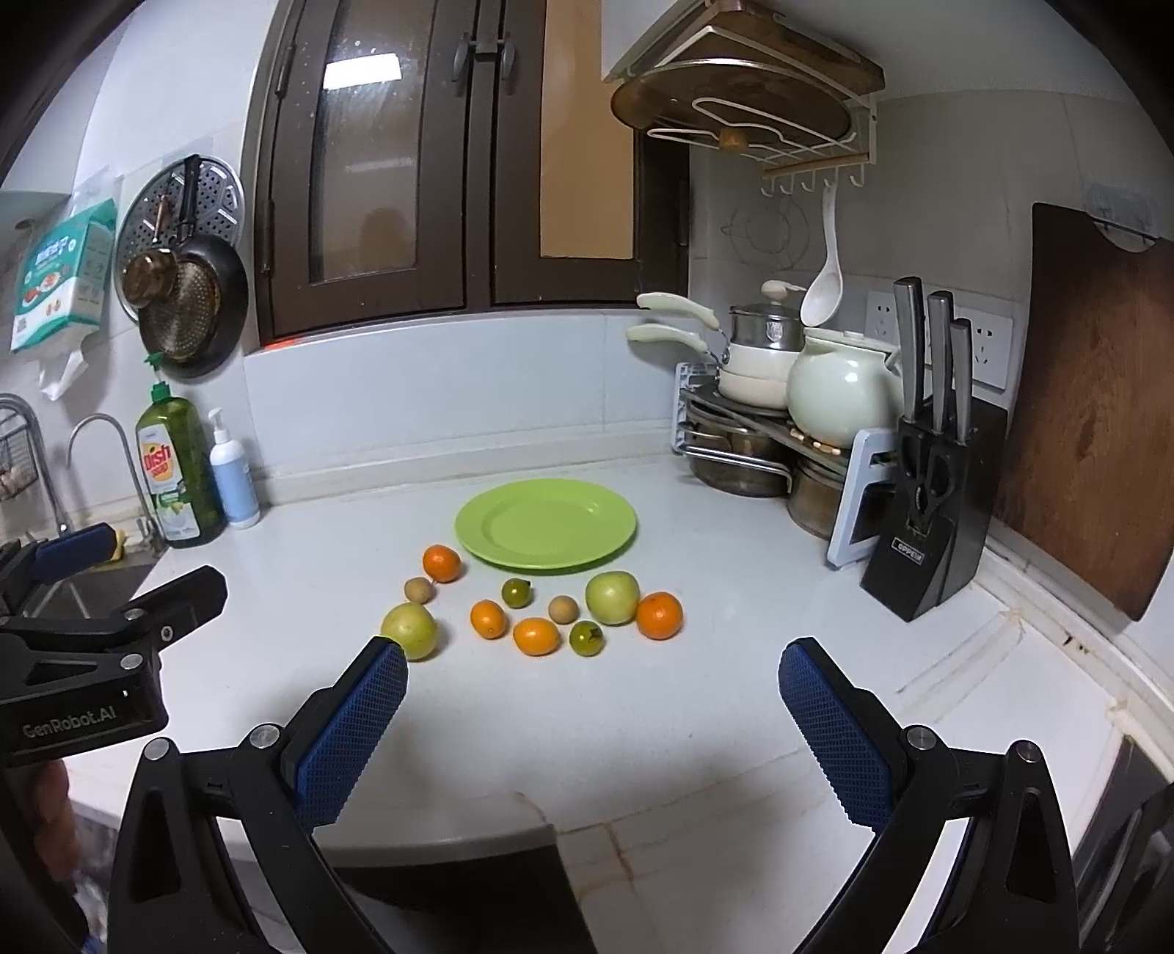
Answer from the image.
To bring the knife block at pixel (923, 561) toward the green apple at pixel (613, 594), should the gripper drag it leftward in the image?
yes
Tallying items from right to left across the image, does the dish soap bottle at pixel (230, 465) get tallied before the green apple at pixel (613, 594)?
no
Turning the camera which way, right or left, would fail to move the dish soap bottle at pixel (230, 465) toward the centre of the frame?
right
